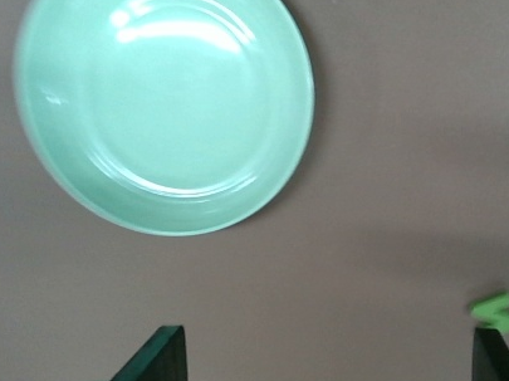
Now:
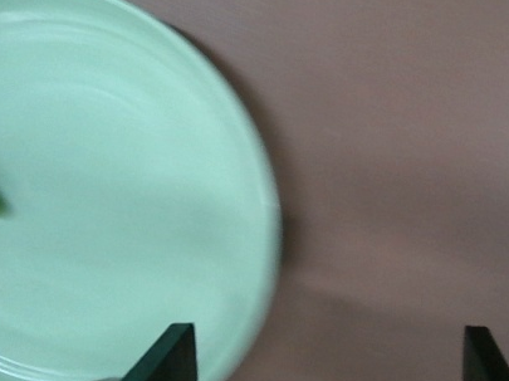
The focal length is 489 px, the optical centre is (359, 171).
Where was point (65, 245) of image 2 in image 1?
[181, 112]
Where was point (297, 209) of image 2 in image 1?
[318, 58]
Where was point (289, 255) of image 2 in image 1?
[320, 90]
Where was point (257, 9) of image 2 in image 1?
out of view
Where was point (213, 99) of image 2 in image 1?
out of view
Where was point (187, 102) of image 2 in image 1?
[235, 0]
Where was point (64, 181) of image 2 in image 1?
[171, 70]
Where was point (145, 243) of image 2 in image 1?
[228, 99]
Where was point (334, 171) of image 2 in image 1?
[337, 27]
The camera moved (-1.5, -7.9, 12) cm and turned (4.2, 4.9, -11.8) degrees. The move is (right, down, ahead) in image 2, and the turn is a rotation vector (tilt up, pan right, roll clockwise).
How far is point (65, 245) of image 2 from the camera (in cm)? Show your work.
In image 1: (181, 112)
Lens distortion: small
Without the rotation = (181, 112) rotated by (-4.2, -4.9, 11.8) degrees = (147, 106)
Disparity in y = 106 - 245 = -139 px
Pixels from centre = 106 - 171 = -65 px
Depth = (focal length · move down - pixels from centre · move ahead) / disparity = (489 · (-7.9) - (-65) · 12) / (-139) = (-3863.1 - (-780)) / (-139) = -3083.1 / (-139) = 22.2 cm
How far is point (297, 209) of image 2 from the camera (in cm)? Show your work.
In image 1: (318, 58)
Lens distortion: small
Without the rotation = (318, 58) rotated by (-4.2, -4.9, 11.8) degrees = (297, 84)
Disparity in y = 84 - 209 = -125 px
Pixels from centre = 84 - 171 = -87 px
Depth = (focal length · move down - pixels from centre · move ahead) / disparity = (489 · (-7.9) - (-87) · 12) / (-125) = (-3863.1 - (-1044)) / (-125) = -2819.1 / (-125) = 22.6 cm
